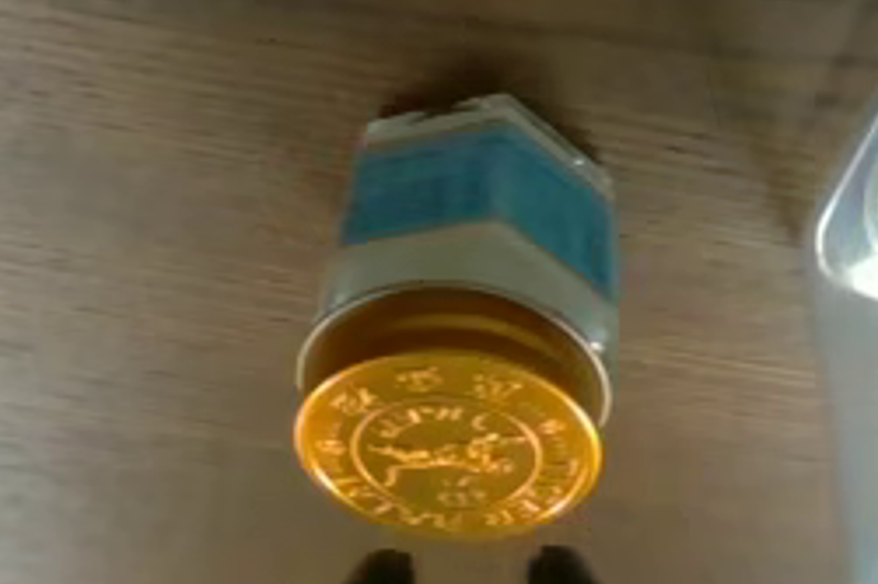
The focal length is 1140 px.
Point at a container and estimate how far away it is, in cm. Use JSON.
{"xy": [452, 375], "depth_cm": 13.3}
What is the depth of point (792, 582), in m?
0.246
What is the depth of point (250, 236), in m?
0.190
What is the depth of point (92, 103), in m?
0.174
